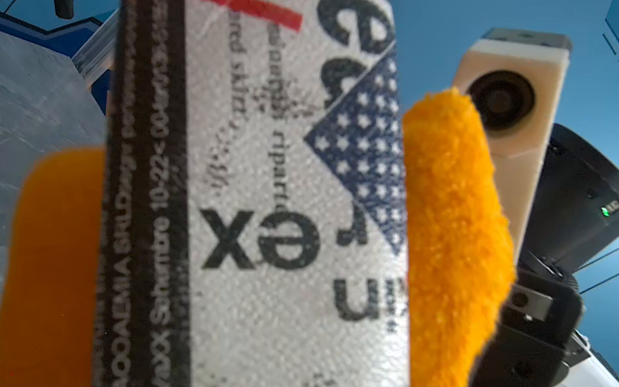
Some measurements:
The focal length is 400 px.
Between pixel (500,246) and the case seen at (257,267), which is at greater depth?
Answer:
pixel (500,246)
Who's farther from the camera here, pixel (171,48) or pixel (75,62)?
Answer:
pixel (75,62)
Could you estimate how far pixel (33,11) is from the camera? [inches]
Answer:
around 24.3in
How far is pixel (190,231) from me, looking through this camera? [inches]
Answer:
around 2.4in
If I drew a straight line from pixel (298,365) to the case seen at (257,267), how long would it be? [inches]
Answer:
around 0.6in
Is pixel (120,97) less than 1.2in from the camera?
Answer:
no
